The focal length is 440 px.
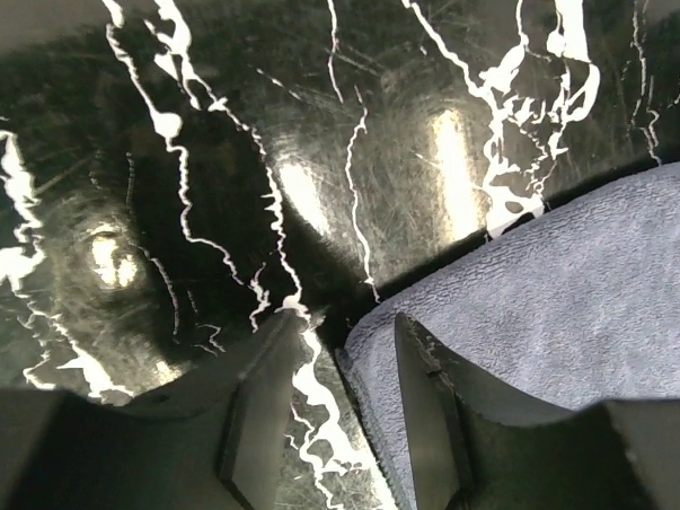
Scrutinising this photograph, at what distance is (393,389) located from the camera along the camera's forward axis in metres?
0.167

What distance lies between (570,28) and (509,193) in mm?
61

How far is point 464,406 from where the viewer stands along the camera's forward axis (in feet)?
0.233

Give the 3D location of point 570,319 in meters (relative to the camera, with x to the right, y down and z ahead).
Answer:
(0.100, 0.028, 0.186)

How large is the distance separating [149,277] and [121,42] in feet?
0.210

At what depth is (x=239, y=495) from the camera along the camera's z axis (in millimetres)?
87

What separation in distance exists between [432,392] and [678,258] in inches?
6.79

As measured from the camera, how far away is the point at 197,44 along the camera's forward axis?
119mm

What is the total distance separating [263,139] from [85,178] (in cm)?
5.0

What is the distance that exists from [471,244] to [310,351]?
0.242ft

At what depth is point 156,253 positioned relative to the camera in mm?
132

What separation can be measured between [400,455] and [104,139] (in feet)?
0.507

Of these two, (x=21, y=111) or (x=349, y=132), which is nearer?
(x=21, y=111)

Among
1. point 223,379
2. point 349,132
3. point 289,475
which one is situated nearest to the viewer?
point 223,379

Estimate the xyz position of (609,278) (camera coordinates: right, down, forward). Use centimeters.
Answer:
(11.7, 1.0, 18.7)

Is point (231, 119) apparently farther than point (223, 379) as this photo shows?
Yes

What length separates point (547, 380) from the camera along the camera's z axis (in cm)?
19.1

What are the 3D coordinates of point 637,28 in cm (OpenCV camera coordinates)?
(11.3, -8.6, 16.5)

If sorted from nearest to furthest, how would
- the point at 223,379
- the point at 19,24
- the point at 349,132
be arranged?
the point at 223,379 < the point at 19,24 < the point at 349,132

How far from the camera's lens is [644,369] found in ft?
0.698

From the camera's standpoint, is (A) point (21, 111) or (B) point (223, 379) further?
(A) point (21, 111)

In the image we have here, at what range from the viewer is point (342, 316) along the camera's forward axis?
0.523 ft

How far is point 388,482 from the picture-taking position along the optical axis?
189mm
